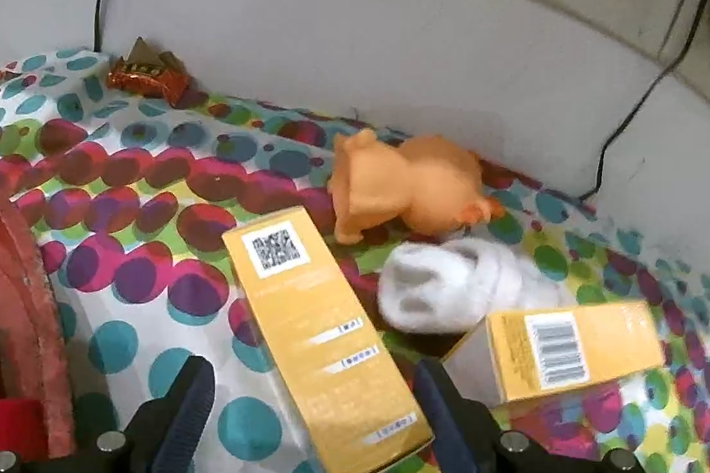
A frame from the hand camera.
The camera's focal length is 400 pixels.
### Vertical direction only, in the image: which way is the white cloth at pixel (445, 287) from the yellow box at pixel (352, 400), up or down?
up

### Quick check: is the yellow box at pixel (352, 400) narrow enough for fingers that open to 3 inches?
Yes

